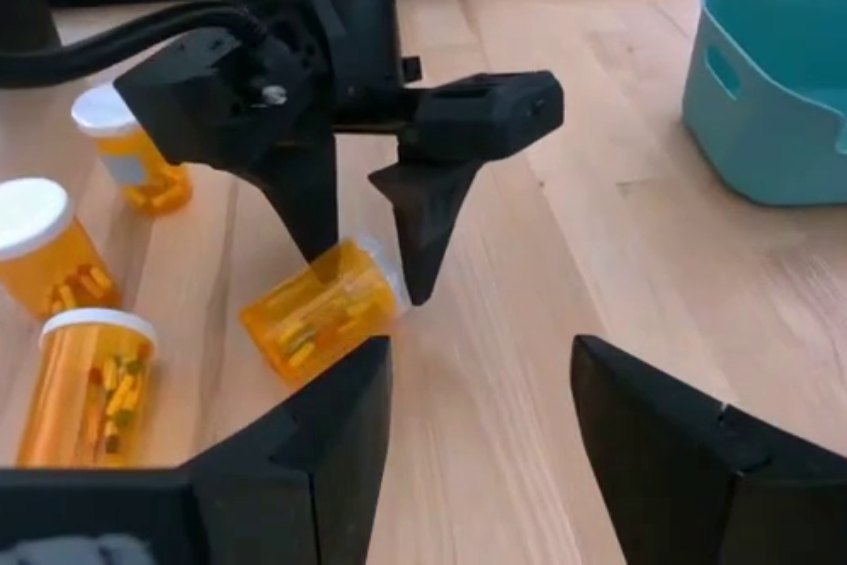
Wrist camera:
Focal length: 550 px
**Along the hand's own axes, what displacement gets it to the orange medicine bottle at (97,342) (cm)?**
left by 14.8 cm, down by 5.6 cm and forward by 10.5 cm

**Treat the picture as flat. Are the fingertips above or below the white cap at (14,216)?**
below

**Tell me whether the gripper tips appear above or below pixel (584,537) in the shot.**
above

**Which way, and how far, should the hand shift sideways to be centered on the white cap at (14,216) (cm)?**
left by 18.6 cm

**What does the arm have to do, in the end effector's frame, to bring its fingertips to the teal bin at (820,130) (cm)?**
right by 18.8 cm, up by 2.0 cm and forward by 18.8 cm

